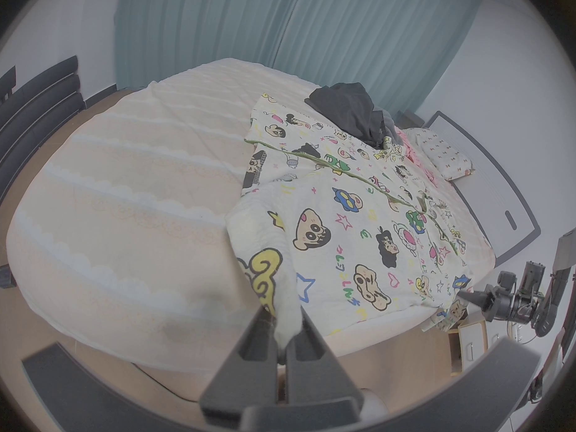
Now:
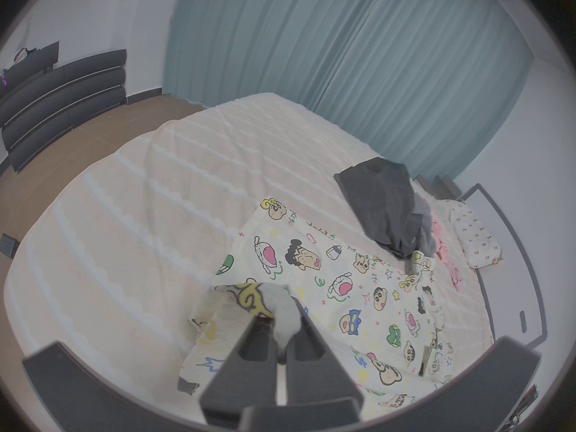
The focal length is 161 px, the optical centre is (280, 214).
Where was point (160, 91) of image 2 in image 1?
[115, 88]
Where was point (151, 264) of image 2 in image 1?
[187, 133]
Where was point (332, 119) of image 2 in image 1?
[290, 72]
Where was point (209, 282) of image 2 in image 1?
[237, 137]
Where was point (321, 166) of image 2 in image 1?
[292, 96]
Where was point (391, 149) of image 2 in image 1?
hidden
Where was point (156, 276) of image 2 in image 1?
[194, 138]
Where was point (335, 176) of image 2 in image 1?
[305, 100]
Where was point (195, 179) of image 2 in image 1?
[200, 99]
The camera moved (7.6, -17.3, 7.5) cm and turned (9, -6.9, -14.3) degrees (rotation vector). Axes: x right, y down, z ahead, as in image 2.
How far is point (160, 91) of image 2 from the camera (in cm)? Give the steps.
In image 1: (115, 88)
Lens distortion: too large to triangulate
Depth by eye ≈ 131.7 cm
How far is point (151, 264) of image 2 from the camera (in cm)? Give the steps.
In image 1: (187, 133)
Lens distortion: too large to triangulate
Depth by eye ≈ 16.0 cm
